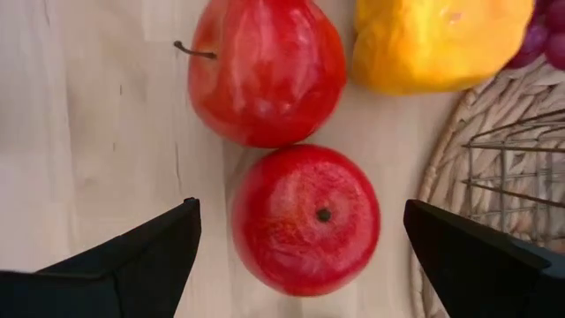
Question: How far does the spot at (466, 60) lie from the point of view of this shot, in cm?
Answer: 13.0 centimetres

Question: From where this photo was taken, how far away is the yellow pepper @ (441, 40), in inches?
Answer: 5.0 inches

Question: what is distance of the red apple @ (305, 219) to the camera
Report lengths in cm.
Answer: 12.4 centimetres

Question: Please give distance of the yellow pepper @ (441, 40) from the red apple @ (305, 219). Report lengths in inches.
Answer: 4.0 inches

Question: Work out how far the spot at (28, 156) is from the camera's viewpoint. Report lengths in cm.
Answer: 16.8 centimetres

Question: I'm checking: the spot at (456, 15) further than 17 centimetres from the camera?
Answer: no

